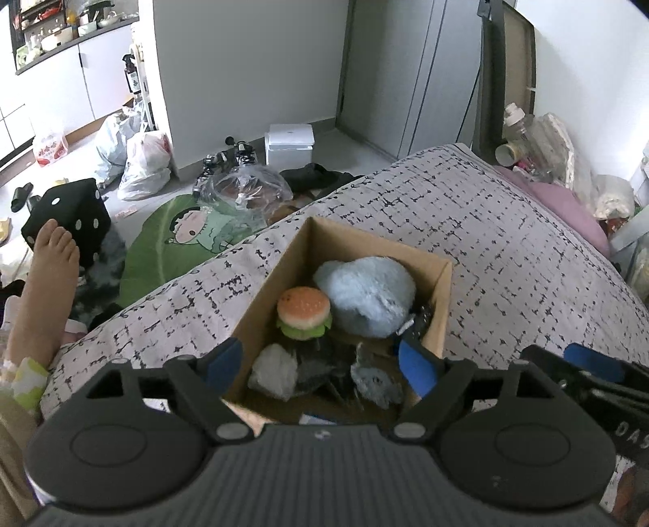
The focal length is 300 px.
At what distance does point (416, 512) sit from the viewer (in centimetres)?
3.6

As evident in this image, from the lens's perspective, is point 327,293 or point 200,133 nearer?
point 327,293

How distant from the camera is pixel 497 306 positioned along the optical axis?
0.356 metres

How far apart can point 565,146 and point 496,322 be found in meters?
0.565

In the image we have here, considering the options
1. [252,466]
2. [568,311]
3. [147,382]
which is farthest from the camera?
[568,311]

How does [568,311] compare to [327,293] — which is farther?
[568,311]

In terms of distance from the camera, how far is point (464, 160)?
1.857 feet

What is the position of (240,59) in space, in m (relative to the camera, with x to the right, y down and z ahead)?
(-0.332, -0.860, 0.977)

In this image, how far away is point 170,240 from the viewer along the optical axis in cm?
98.2

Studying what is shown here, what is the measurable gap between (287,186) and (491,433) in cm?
112.9

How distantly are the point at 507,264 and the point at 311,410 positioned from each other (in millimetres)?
356

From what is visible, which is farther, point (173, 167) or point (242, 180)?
point (173, 167)

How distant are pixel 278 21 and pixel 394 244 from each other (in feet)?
4.025

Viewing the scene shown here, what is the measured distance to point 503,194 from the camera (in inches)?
19.64

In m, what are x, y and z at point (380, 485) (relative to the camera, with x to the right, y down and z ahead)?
(0.011, 0.038, 0.044)

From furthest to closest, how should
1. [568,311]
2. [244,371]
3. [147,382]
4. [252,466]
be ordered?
[568,311] > [244,371] > [147,382] > [252,466]

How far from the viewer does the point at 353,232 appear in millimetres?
298

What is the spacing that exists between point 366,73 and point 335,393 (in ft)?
4.848

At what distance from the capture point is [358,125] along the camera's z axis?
4.814 feet

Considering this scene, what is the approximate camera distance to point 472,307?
0.354m

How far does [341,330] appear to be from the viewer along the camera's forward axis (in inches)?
12.18

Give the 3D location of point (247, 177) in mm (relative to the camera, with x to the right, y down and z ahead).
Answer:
(-273, -341, 1048)

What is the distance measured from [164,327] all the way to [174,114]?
1.036m
